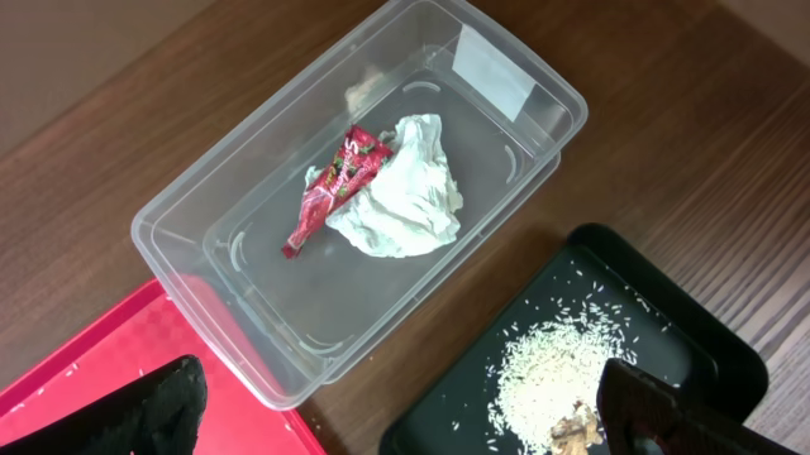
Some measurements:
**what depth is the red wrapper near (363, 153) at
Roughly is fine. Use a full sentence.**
Seen from the camera, the red wrapper near (363, 153) lies at a depth of 38 cm.

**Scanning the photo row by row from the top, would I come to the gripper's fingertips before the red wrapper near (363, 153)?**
No.

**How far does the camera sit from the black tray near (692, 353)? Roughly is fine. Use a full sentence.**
The black tray near (692, 353) lies at roughly 36 cm from the camera.

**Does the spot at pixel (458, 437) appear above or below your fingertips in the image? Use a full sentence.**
In the image, the spot at pixel (458, 437) is below the fingertips.

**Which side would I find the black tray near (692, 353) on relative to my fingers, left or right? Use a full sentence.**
With respect to the fingers, the black tray near (692, 353) is located on the right.

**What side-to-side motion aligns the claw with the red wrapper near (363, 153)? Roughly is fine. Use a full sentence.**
The off-center distance of the red wrapper near (363, 153) from the gripper centerline is 4 cm left.

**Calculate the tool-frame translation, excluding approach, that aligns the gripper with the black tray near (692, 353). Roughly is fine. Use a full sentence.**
In the end effector's frame, pointing the fingers straight at the black tray near (692, 353) calls for a shift of 26 cm right and 18 cm down.

